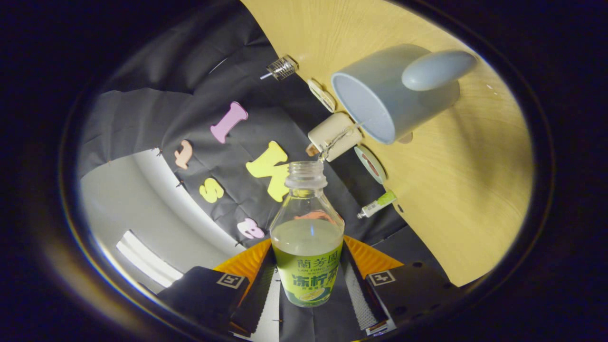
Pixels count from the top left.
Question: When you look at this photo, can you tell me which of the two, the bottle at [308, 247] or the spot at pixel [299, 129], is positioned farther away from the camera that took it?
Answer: The spot at pixel [299, 129]

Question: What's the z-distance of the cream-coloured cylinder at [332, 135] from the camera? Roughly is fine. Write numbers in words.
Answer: Forty-five centimetres

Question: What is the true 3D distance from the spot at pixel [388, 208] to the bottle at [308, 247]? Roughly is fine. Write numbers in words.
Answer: Ninety-six centimetres

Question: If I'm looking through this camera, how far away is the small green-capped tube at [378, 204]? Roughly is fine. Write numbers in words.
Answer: Sixty-two centimetres

